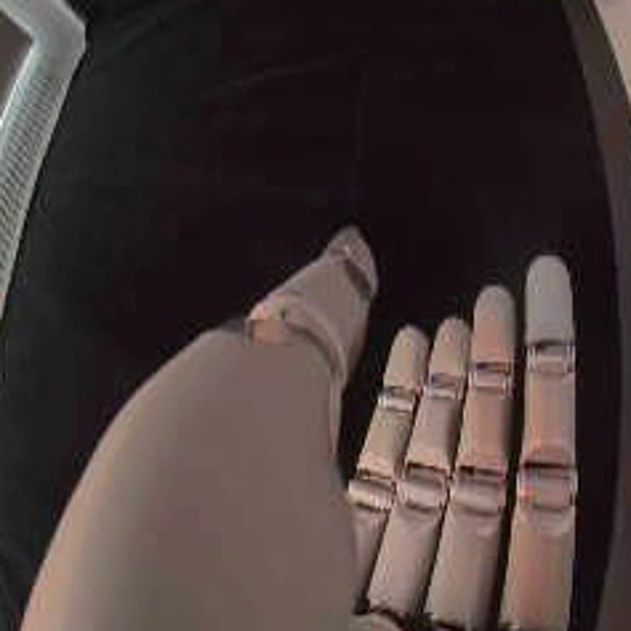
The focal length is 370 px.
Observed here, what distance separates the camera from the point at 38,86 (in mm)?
1138

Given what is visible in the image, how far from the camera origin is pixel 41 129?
1143 mm

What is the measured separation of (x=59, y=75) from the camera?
4.026 feet

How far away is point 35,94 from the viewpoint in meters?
1.13
